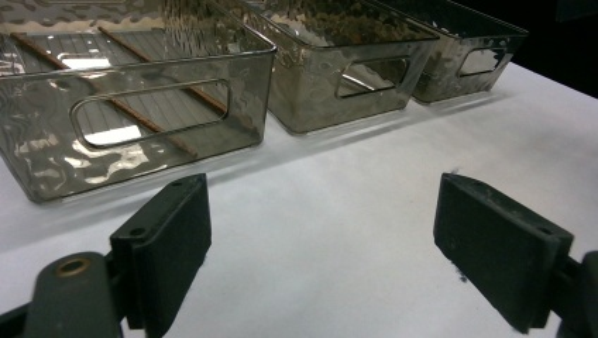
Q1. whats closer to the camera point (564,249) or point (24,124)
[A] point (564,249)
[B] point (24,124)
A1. A

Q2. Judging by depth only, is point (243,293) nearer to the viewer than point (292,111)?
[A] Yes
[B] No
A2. A

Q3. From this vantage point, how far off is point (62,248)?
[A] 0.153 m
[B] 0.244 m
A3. A

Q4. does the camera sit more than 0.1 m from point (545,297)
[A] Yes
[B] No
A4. B

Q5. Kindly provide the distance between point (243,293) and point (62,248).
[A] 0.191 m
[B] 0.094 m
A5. B

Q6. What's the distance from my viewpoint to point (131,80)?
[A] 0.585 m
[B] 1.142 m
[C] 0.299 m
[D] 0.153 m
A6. D

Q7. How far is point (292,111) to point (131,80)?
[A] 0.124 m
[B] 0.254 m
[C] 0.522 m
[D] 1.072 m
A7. A

